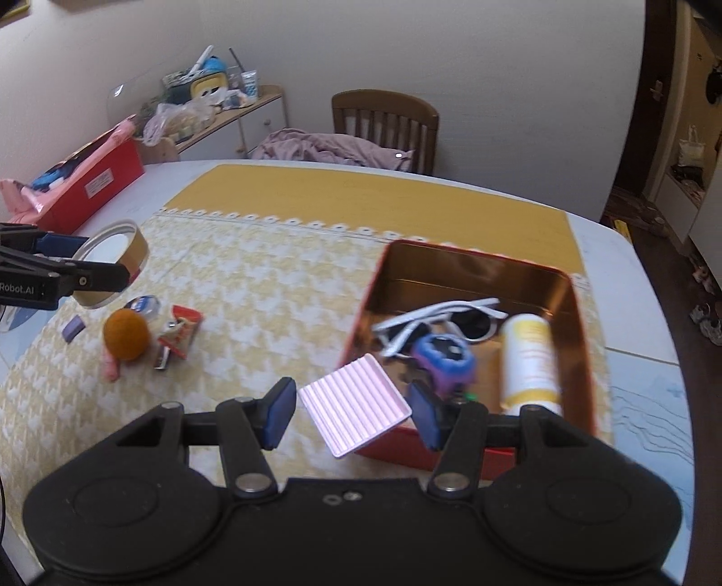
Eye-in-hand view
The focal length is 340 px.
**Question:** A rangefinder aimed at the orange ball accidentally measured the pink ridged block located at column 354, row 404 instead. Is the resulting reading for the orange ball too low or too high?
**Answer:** Too low

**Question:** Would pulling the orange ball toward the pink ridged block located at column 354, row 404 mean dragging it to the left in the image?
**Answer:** No

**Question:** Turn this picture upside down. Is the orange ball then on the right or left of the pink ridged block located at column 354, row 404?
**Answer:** Right

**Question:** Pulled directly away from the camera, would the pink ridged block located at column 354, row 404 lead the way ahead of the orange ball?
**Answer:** No

